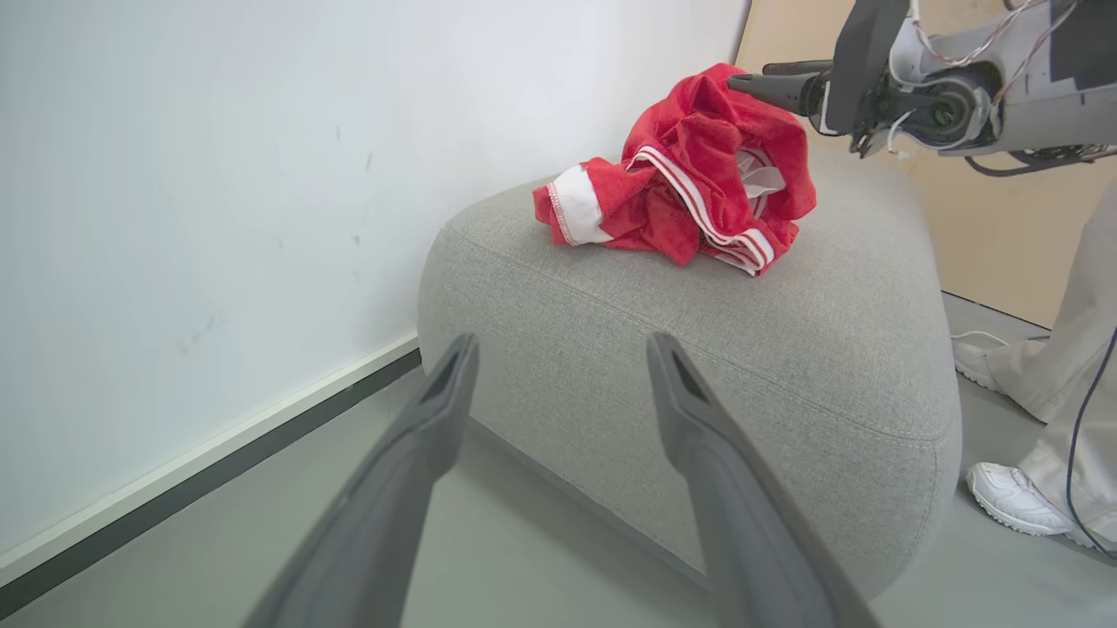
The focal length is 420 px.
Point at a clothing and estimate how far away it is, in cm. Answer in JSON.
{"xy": [708, 188], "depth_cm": 36.9}
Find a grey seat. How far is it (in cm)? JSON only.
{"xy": [816, 341], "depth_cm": 34.4}
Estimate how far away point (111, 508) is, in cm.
40.1
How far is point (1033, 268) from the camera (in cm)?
118.8
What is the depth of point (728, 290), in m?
0.38
